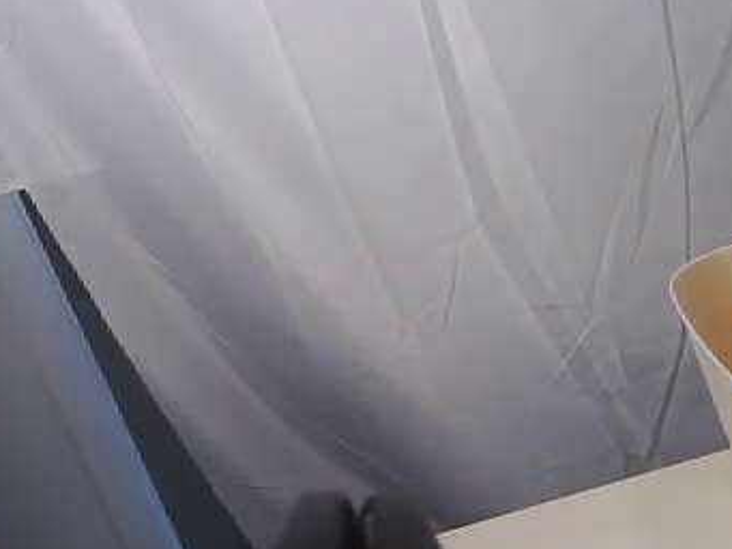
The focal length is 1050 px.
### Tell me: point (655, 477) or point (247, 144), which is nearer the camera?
point (655, 477)

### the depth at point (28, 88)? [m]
0.887 m

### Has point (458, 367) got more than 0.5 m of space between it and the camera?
yes

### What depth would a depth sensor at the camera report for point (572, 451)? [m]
0.937 m

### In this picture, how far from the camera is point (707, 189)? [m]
0.840 m

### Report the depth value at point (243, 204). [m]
0.880 m

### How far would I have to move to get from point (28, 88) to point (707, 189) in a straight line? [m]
0.560 m

